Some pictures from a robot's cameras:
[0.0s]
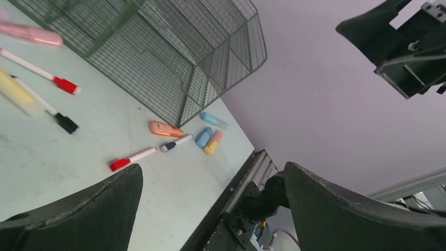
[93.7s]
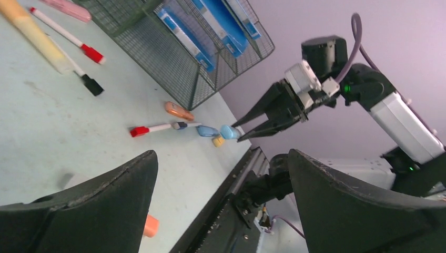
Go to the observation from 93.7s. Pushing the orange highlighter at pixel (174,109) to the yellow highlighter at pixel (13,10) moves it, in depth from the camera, closer
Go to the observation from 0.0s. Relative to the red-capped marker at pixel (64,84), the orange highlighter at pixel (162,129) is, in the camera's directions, 12.8 cm to the right, 6.5 cm down and 11.7 cm forward.
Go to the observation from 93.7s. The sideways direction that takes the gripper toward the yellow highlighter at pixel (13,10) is left.
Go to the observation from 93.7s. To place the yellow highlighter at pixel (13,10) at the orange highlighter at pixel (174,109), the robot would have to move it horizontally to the right in the image.
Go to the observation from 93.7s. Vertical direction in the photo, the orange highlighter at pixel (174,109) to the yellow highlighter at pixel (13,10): up.
